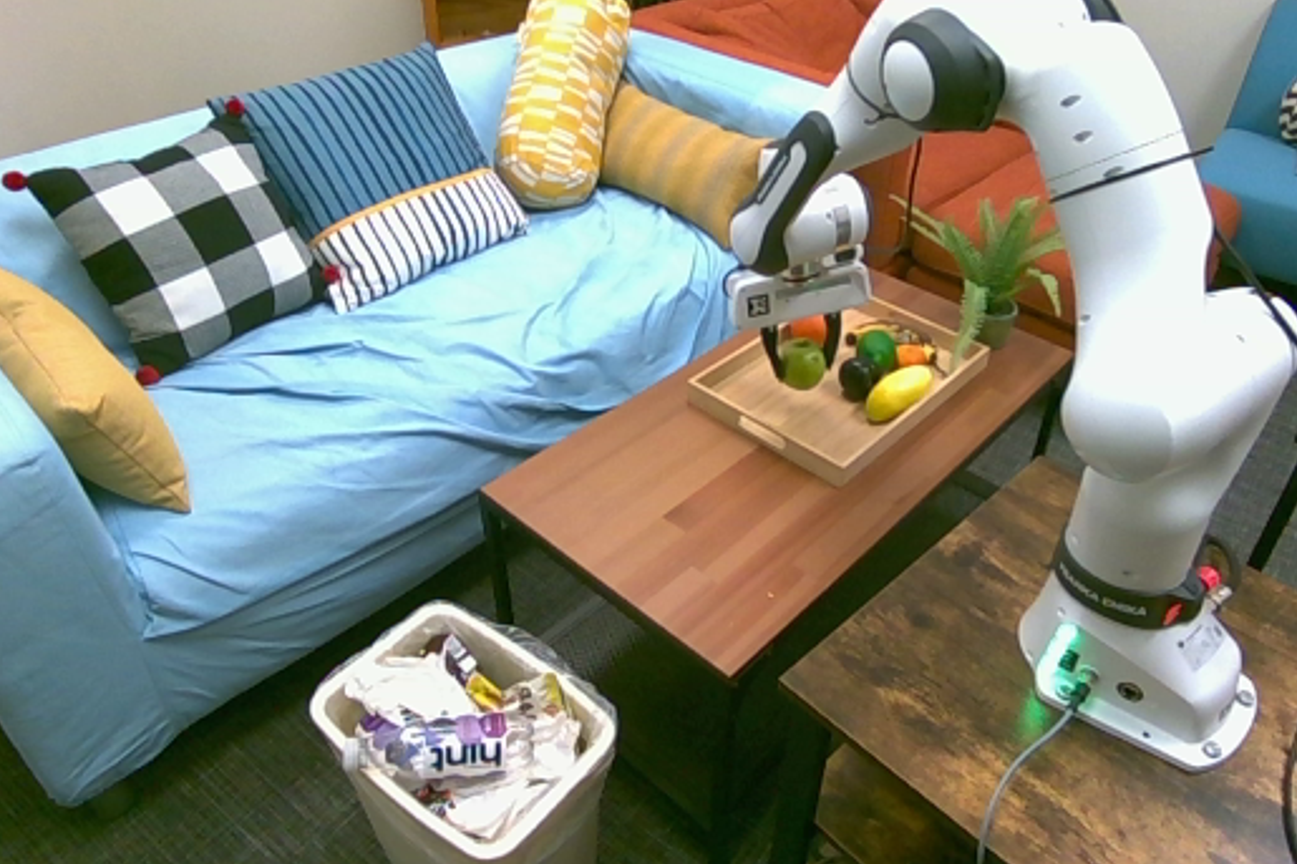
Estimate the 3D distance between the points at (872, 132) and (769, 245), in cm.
19.9
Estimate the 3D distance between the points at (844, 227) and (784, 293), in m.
0.183
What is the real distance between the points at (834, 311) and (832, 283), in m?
0.046
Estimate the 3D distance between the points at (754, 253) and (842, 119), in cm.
21.3
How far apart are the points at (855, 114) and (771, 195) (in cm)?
14.9
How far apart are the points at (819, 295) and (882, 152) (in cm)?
35.5
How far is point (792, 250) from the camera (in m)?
1.187
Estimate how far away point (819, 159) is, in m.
1.055
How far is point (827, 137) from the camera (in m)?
1.040
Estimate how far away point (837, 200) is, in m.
1.204
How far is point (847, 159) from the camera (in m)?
1.053
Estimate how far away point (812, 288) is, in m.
1.377
